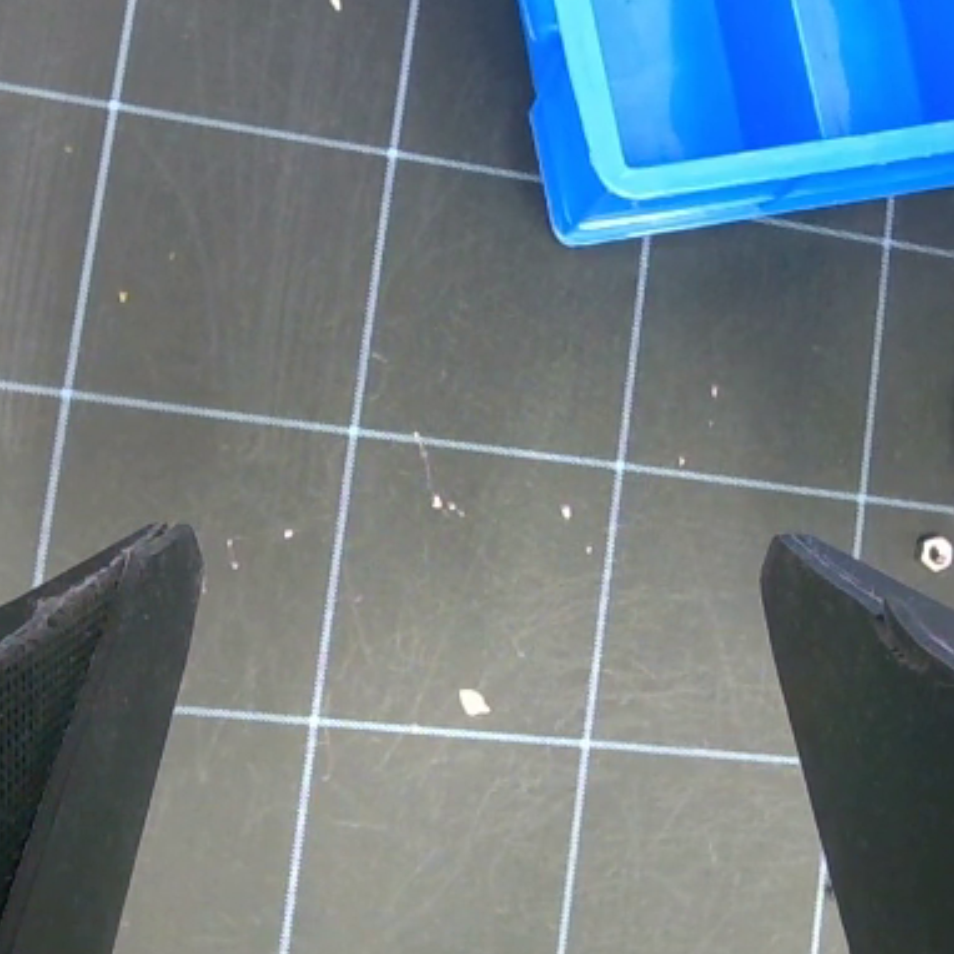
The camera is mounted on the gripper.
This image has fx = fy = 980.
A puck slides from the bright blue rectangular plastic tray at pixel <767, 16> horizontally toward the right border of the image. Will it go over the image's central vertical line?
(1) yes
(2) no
2

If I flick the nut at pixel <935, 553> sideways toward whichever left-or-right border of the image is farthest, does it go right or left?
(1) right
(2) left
2

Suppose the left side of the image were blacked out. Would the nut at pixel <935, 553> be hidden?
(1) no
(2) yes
1

